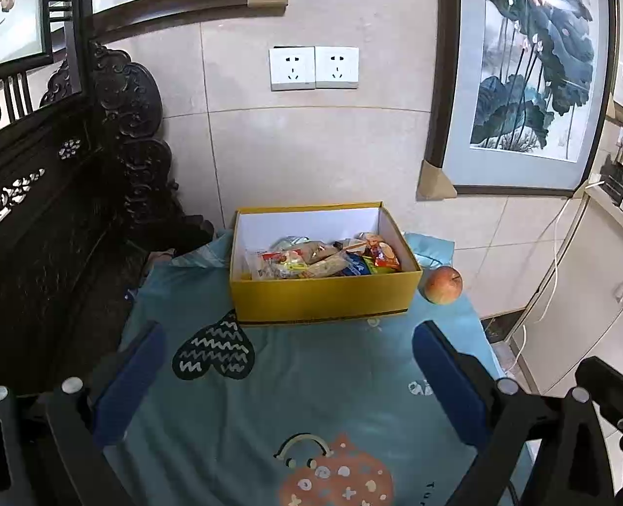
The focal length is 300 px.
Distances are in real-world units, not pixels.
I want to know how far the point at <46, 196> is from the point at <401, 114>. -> 66.8 cm.
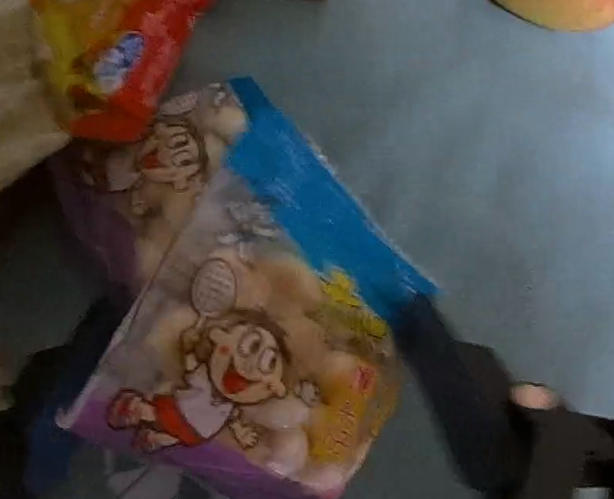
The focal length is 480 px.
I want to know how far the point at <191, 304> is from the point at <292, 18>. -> 11.1 cm.
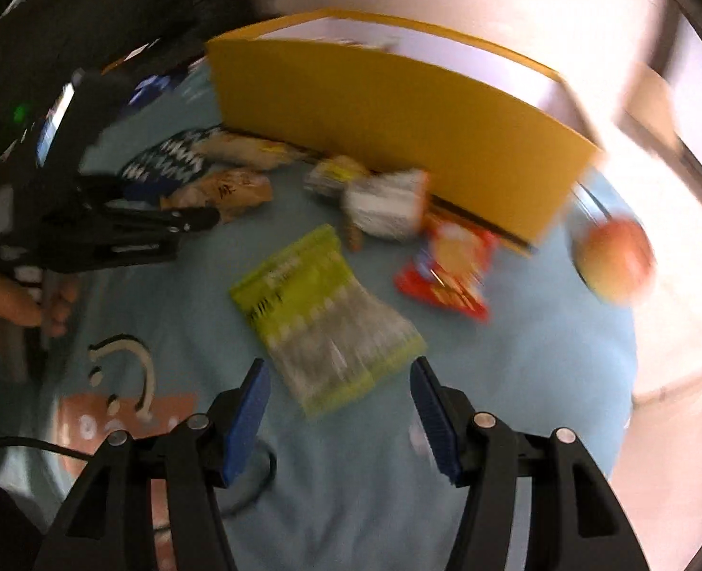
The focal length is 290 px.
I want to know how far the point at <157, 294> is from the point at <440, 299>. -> 19.5 cm.
